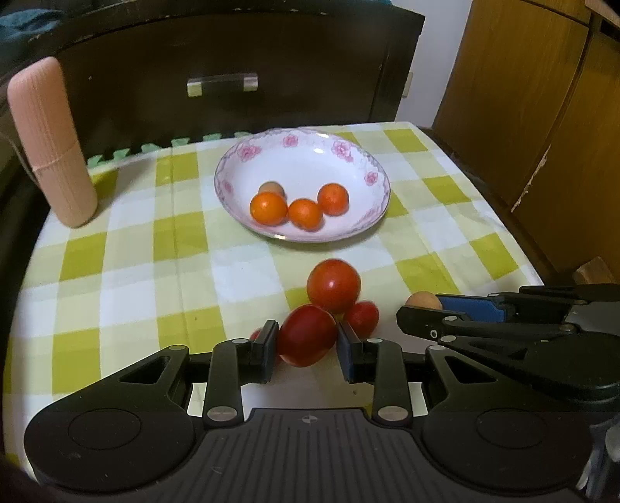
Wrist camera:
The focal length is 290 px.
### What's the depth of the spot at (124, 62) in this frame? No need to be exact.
24 cm

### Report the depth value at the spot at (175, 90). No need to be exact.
30 cm

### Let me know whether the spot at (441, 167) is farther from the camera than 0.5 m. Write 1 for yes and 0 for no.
0

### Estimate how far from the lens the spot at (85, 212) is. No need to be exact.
25 cm

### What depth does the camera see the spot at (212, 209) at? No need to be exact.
30 cm

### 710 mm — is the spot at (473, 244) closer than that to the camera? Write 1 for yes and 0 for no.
1

